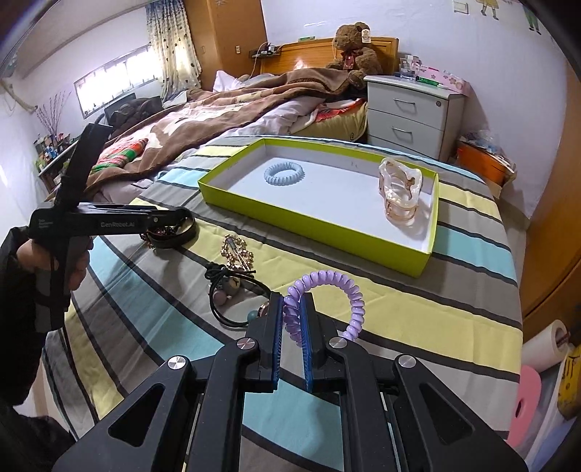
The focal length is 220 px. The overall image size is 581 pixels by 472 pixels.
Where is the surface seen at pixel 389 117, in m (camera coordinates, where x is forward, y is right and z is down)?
(0.819, 0.451, -0.570)

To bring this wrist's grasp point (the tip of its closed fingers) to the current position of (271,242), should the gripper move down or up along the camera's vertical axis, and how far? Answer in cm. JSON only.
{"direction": "up", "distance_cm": 3.8}

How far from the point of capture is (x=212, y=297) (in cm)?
17.5

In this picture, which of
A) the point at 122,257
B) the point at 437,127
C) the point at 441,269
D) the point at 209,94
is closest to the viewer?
the point at 441,269

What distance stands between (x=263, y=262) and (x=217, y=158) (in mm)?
286

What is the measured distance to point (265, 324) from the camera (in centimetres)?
9.1

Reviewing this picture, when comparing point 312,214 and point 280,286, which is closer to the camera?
point 280,286

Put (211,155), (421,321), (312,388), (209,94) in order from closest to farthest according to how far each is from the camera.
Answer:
(312,388) → (421,321) → (211,155) → (209,94)

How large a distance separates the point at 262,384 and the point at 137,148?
1.023 meters

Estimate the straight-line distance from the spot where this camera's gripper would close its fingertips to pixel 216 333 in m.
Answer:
0.078

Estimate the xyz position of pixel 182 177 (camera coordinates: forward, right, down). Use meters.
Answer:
(0.365, -0.196, -0.123)

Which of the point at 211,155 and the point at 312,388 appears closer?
the point at 312,388

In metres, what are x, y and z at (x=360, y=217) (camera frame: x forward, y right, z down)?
(0.232, 0.077, -0.028)

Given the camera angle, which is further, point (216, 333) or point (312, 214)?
point (312, 214)

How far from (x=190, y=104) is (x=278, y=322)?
1949 mm

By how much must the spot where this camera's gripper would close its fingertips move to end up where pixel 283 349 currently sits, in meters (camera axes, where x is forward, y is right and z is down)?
(0.022, -0.006, 0.041)

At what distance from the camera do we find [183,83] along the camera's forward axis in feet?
6.447

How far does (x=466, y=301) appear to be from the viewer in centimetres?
14.7

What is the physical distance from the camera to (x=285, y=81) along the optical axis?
3.569 ft

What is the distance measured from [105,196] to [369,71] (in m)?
1.273

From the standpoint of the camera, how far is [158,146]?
752mm

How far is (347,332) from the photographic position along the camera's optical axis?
122 mm

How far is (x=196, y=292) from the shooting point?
194mm

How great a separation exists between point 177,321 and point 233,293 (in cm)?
6.0

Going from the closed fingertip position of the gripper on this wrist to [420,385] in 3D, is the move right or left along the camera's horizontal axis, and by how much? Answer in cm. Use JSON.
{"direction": "right", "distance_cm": 4.1}

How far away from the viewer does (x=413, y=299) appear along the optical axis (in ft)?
0.529

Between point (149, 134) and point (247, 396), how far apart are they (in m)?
1.202
